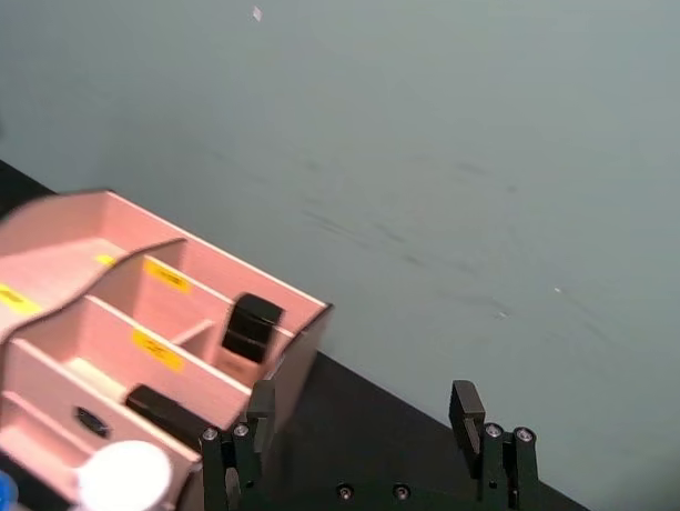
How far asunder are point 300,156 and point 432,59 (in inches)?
7.45

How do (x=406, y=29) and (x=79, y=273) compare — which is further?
(x=406, y=29)

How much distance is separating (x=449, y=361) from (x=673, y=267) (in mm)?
247

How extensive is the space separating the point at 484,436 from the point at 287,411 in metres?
0.318

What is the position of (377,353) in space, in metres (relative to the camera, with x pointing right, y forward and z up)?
(0.048, 0.559, -0.126)

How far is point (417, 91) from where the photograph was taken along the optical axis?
0.470m

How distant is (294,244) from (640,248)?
0.385m

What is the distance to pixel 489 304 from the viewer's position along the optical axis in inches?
19.26

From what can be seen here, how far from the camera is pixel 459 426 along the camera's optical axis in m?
0.148

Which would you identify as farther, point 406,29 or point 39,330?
point 406,29

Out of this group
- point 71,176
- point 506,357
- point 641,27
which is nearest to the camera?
point 641,27

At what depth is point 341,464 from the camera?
0.413m

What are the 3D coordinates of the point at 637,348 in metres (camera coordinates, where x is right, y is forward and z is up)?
(0.303, 0.439, -0.095)

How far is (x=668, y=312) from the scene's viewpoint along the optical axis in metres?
0.421

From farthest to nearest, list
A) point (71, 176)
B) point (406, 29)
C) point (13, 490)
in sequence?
1. point (71, 176)
2. point (406, 29)
3. point (13, 490)

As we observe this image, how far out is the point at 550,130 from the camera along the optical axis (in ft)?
1.404

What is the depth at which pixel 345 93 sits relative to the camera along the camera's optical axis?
1.651 ft

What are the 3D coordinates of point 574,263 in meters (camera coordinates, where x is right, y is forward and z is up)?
(0.241, 0.446, -0.009)

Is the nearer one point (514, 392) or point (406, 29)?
point (406, 29)

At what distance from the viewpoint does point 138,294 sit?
1.318ft

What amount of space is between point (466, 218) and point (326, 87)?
0.222 m

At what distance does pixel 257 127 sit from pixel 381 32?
0.622 feet

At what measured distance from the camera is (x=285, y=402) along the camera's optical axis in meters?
0.398
